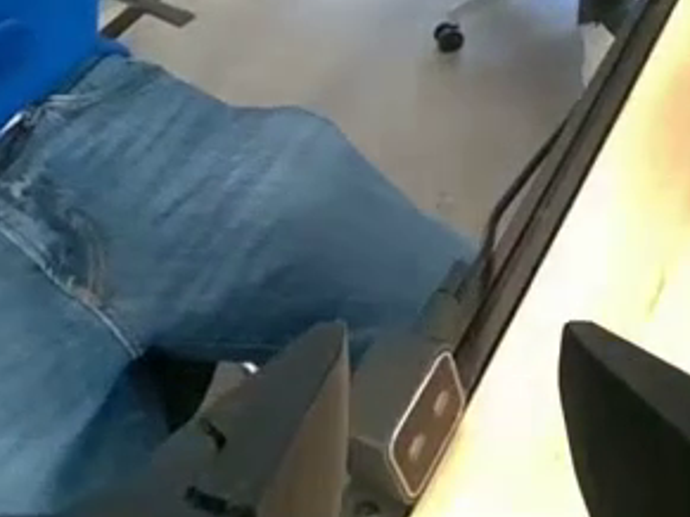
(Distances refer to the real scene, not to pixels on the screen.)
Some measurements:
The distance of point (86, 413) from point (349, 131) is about 123 cm.
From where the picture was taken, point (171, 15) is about 207 cm away.
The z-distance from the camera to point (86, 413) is 51 cm.
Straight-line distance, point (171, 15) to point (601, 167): 190 cm.
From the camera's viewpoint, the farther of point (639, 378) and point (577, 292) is point (577, 292).
